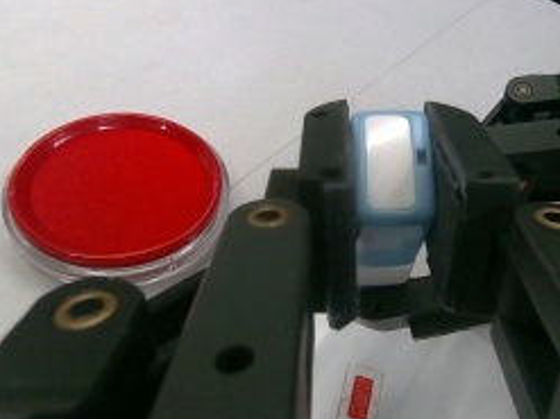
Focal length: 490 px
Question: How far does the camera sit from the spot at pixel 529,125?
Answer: Estimated at 12.9 centimeters.

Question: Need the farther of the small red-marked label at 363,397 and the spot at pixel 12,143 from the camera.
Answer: Looks like the spot at pixel 12,143.

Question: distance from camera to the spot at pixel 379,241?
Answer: It's 9.8 centimeters away.

